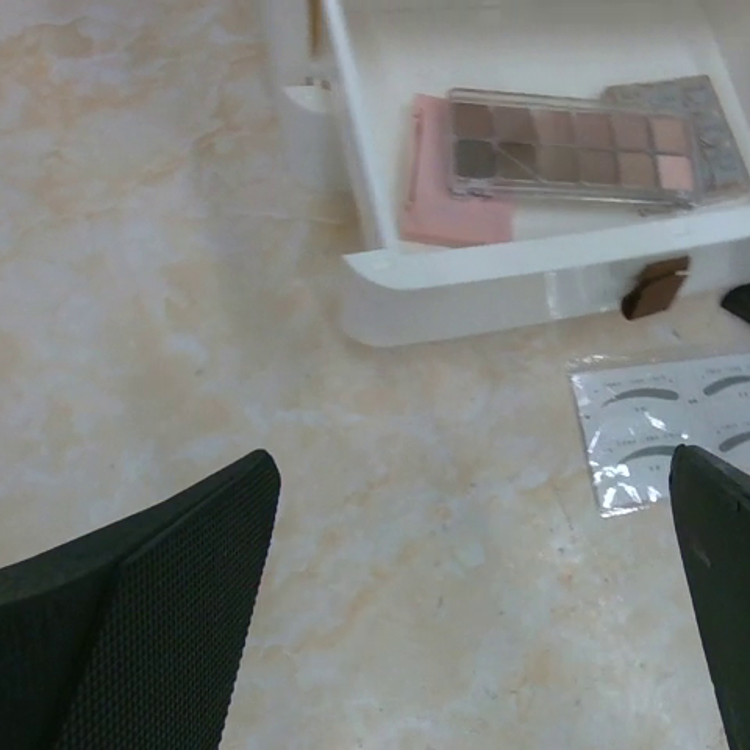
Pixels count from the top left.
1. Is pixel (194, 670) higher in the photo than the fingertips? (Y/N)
N
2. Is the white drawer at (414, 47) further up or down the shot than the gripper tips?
up
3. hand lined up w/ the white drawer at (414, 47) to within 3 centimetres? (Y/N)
N
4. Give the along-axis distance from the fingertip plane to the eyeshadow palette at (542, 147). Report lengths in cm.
21.3 centimetres
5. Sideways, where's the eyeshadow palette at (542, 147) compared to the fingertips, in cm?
right: 3.3 centimetres
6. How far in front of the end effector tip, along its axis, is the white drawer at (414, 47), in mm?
267 millimetres
